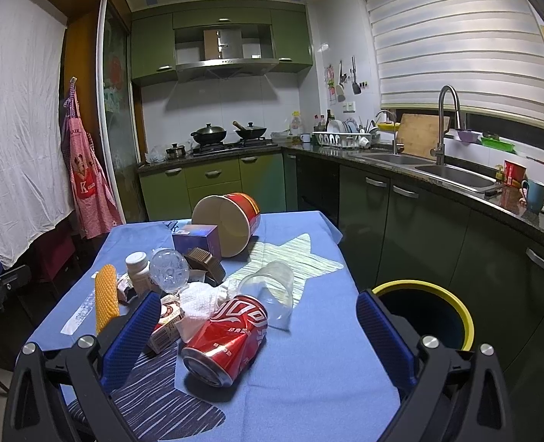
For my depth test, please say which of the spot at pixel (435, 256) and the spot at pixel (354, 168) is the farther object. -> The spot at pixel (354, 168).
The spot at pixel (283, 215): more than 300 millimetres from the lens or not? -> Yes.
Distance from camera: which is greater, the spot at pixel (351, 263) or the spot at pixel (209, 372)? -> The spot at pixel (351, 263).
I'd like to know which is nearer the camera: the spot at pixel (88, 163) or the spot at pixel (311, 168). -> The spot at pixel (88, 163).
